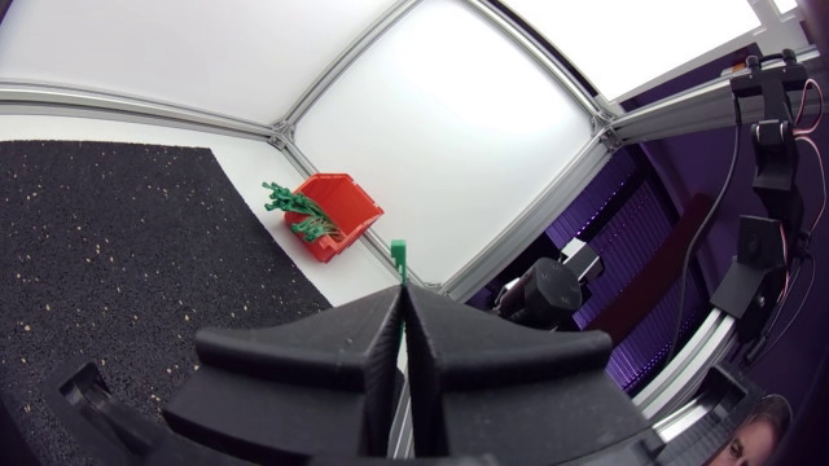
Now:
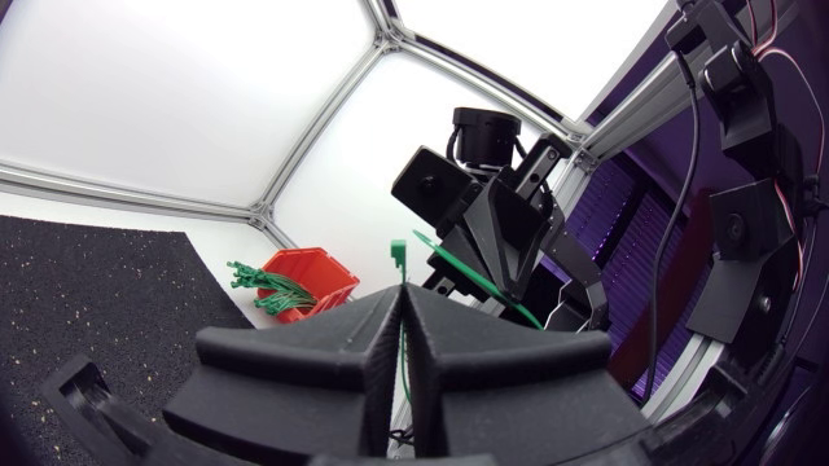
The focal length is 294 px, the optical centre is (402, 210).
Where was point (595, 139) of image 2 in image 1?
[625, 123]
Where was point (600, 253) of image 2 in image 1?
[591, 224]
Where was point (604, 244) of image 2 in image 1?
[596, 217]
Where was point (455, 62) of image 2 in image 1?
[505, 17]
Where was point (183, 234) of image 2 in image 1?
[208, 151]
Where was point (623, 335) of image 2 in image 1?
[598, 310]
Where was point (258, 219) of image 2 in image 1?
[279, 138]
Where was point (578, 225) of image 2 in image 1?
hidden
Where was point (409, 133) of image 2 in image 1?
[449, 75]
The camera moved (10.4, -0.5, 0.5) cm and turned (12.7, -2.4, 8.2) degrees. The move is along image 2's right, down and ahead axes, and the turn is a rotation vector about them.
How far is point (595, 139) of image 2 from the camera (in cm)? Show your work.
Same point in image 1: (625, 123)
Lens distortion: too large to triangulate
Estimated depth ~ 59.1 cm
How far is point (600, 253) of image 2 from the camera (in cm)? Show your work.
Same point in image 1: (591, 224)
Lens distortion: too large to triangulate
Estimated depth ~ 219.2 cm
